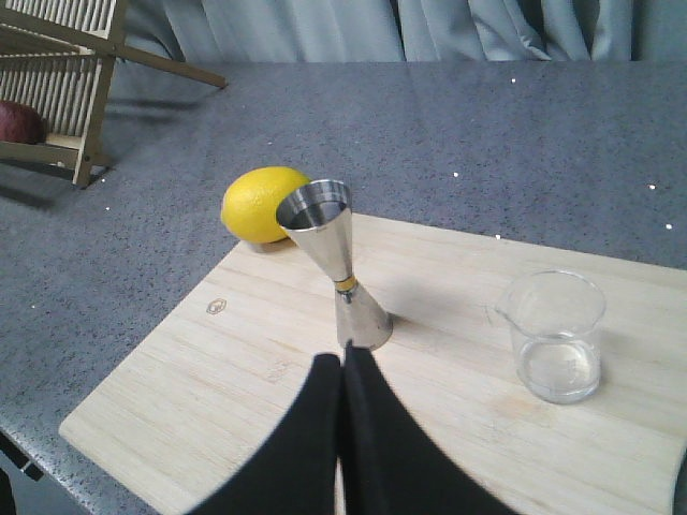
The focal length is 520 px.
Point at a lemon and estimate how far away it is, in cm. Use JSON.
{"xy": [253, 195], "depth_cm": 44.4}
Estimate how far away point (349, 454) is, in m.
0.095
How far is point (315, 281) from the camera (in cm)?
42.8
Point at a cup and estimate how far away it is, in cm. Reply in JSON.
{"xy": [561, 364], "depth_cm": 28.1}
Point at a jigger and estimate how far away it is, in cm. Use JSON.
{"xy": [313, 215], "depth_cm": 32.3}
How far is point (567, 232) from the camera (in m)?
0.418
